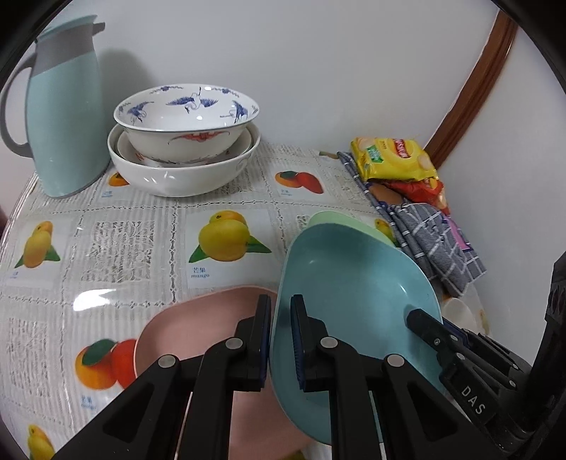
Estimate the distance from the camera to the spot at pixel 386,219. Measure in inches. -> Depth: 13.6 inches.
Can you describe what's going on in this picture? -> A black gripper is holding a tilted teal dish over a pink one on a table, with white bowls, a jug, a folded cloth and some packets further back.
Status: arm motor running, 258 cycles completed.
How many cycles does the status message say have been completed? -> It says 258 cycles have been completed.
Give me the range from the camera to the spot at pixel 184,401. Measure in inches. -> The spot at pixel 184,401 sits about 2.3 inches away.
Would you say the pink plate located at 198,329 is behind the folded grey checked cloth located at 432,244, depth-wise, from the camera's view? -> no
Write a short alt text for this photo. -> A black gripper holds a teal bowl above a table with a fruit-print cloth.
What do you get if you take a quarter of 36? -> It's 9.
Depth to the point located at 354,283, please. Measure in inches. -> 6.6 inches, roughly.
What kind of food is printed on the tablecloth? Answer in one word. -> Fruit
